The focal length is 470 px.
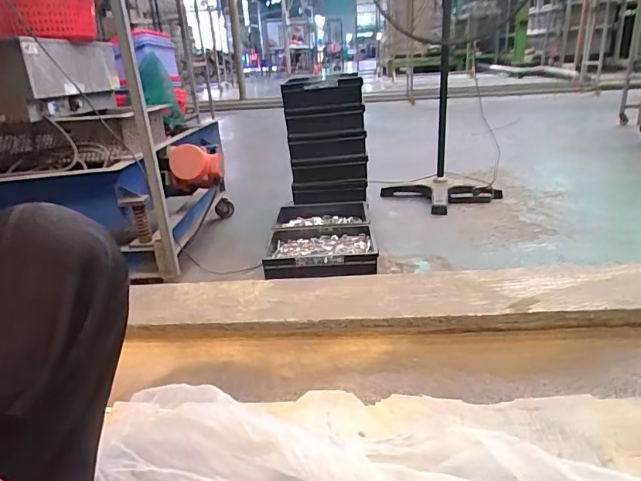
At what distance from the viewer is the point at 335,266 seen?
4.354ft

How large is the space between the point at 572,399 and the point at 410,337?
0.447 m

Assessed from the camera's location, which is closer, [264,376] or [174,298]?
[264,376]

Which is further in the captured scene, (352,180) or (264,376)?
(352,180)

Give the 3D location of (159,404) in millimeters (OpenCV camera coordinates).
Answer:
(-201, 206, 587)

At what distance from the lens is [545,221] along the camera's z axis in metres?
2.085

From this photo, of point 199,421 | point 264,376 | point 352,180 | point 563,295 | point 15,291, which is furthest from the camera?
point 352,180

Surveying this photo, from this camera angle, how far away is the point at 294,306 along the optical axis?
116.3cm

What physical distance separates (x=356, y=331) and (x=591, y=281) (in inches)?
23.49

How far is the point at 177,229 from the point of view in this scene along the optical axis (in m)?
1.865

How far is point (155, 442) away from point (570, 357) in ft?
2.773

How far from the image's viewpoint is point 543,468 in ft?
1.702

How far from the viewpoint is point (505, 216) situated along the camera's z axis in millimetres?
2177

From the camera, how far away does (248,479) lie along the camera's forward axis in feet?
1.642

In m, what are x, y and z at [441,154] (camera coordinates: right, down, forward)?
(0.624, -0.443, 2.407)

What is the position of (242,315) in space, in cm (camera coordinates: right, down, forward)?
(-18.7, 17.9, 112.5)

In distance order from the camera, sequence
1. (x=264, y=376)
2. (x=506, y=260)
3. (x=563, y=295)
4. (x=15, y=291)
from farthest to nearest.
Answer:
(x=506, y=260), (x=563, y=295), (x=264, y=376), (x=15, y=291)

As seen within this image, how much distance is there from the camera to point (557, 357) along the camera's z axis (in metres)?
0.990

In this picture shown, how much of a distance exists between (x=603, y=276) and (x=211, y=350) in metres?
0.972

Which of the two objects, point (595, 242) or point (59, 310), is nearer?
point (59, 310)

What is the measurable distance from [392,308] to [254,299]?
34.7 cm

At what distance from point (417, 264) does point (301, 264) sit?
1.874 ft

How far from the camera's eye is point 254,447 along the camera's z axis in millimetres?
514
